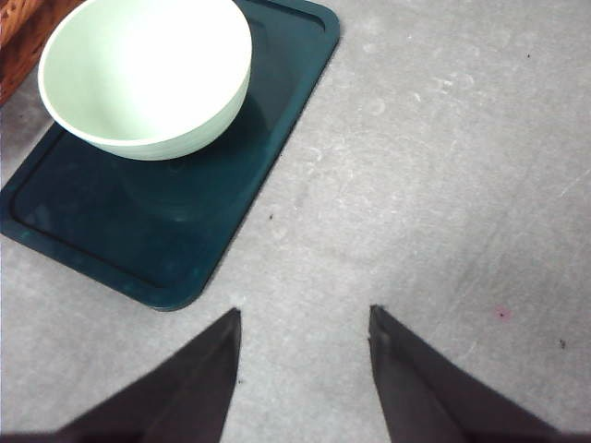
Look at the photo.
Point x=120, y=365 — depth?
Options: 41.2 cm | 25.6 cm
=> 25.6 cm
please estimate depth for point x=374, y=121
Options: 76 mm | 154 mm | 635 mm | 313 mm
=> 313 mm
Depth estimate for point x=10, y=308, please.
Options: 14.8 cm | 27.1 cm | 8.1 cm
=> 27.1 cm
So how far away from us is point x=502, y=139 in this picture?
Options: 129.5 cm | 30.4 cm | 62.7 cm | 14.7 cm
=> 30.4 cm
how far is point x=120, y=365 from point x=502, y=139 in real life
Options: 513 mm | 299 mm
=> 299 mm
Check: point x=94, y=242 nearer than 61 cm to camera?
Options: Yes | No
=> Yes
